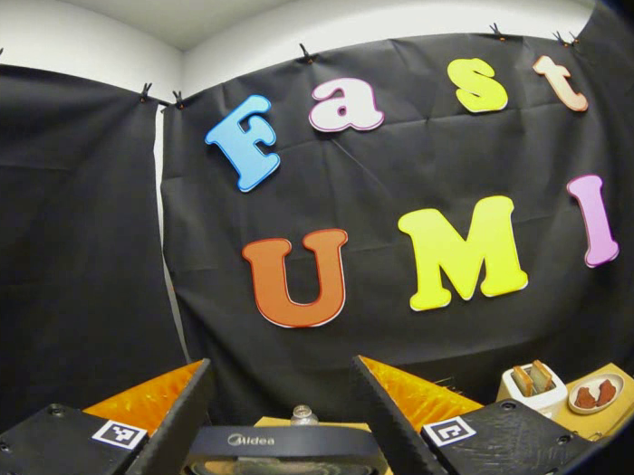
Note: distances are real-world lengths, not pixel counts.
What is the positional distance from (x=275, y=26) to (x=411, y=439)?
172.3cm

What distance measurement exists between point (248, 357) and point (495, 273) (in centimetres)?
72.9

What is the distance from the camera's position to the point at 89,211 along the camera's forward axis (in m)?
0.637

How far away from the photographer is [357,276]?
74.1 centimetres

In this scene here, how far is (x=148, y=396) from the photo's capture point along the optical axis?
0.088m

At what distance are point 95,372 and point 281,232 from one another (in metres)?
0.723

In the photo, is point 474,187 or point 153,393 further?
point 474,187

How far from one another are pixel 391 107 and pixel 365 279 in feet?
1.931

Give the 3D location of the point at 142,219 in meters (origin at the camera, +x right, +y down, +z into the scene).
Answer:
(-0.561, -0.067, 0.812)

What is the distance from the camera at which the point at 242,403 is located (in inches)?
30.36

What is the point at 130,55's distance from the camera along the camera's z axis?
3.364ft

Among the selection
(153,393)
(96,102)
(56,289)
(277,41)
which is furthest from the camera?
(277,41)

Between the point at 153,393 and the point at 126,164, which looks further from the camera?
the point at 126,164

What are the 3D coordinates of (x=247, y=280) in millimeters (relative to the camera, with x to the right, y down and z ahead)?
(-205, 148, 834)

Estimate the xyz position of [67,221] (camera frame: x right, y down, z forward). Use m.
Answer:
(-0.672, -0.050, 0.567)

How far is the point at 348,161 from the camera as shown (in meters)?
0.799

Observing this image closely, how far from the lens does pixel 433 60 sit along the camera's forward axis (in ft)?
2.470

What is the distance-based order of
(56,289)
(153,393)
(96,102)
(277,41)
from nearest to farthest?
(153,393), (56,289), (96,102), (277,41)

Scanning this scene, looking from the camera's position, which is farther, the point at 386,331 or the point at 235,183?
the point at 235,183

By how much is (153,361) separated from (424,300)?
822mm

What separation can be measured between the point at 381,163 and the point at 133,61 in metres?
1.466

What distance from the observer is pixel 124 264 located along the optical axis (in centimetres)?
72.2

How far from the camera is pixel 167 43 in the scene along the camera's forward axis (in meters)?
1.305
